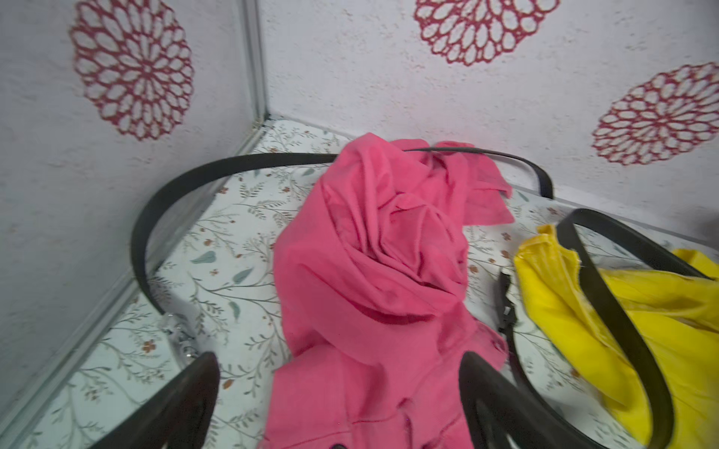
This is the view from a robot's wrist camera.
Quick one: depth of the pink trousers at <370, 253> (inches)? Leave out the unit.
13
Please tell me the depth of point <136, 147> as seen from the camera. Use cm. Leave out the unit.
34
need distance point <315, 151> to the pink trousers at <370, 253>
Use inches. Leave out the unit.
11
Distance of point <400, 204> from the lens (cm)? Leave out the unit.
37
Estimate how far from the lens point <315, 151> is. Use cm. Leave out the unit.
53
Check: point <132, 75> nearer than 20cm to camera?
no
